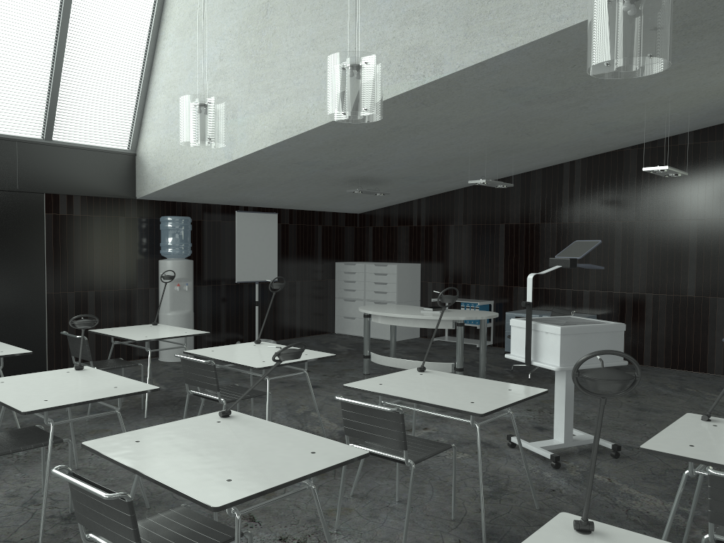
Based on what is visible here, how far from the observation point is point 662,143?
7.41 m

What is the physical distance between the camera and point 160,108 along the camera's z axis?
7.27 meters

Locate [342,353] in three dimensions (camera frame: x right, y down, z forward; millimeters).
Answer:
(-260, 1090, 8370)

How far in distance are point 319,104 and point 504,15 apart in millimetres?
1827

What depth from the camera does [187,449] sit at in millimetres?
2388

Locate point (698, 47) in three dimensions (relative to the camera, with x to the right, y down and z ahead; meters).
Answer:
(2.47, -1.65, 4.61)

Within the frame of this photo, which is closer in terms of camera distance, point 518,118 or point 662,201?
point 518,118

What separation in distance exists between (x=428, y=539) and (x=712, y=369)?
5425mm

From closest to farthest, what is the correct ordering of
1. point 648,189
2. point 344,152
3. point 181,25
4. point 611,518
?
1. point 611,518
2. point 344,152
3. point 181,25
4. point 648,189

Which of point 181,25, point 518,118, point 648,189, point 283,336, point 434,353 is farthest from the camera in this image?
point 283,336

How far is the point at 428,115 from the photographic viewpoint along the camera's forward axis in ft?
18.2

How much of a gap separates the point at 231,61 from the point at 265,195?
7.27 ft

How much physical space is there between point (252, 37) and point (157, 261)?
3.15 m

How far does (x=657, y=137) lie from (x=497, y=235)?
242 cm

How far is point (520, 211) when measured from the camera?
8635mm

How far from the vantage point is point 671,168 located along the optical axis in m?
5.44

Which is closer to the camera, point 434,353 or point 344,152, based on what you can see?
point 344,152

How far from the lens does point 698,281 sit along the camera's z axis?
7174 mm

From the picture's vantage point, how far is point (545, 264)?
8413 millimetres

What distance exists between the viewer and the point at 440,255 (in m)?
9.55

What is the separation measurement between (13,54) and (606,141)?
6475 mm

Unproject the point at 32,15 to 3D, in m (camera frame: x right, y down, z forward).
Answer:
(-3.35, -2.61, 6.38)

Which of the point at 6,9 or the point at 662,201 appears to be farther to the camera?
the point at 662,201
